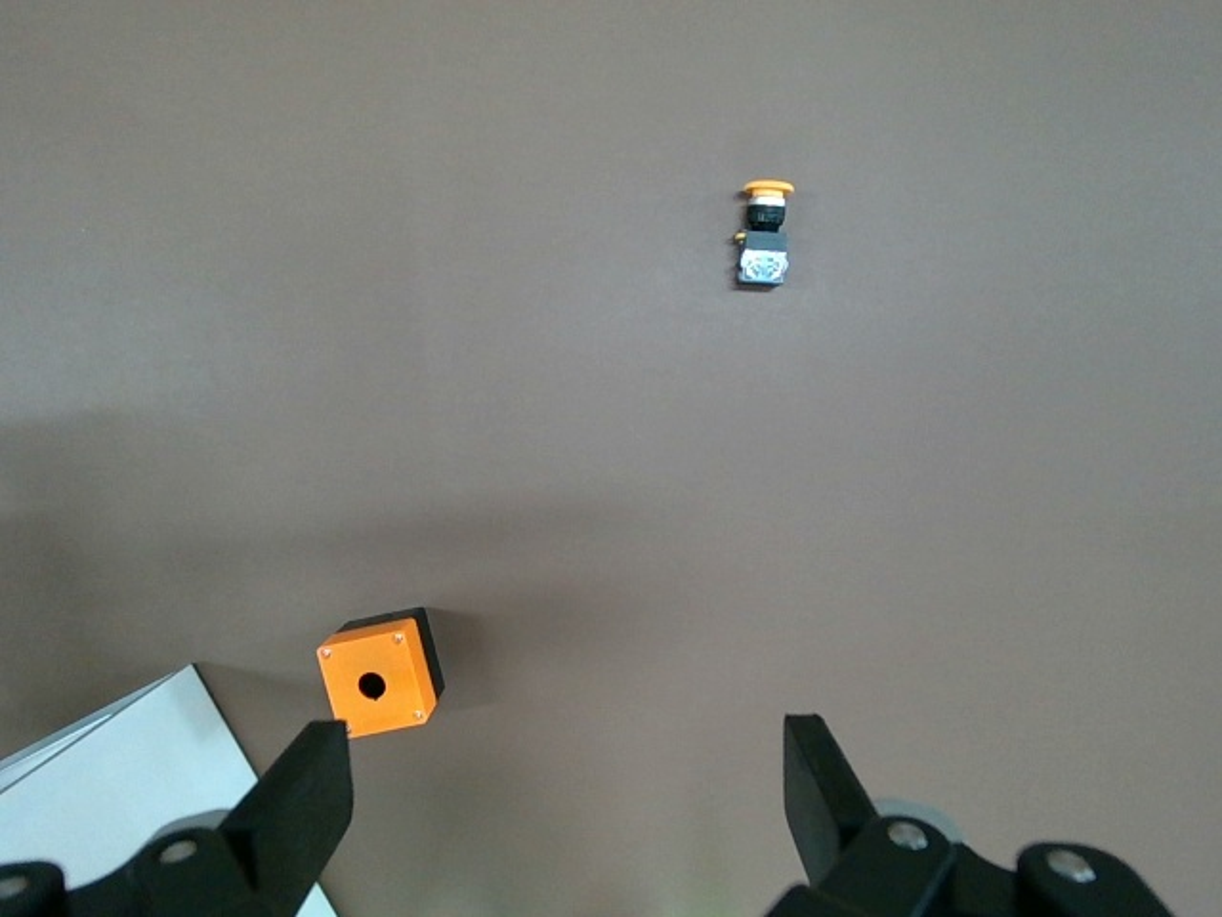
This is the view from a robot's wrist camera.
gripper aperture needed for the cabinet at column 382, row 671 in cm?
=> 8.5 centimetres.
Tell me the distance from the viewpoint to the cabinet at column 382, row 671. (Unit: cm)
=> 57.2 centimetres.
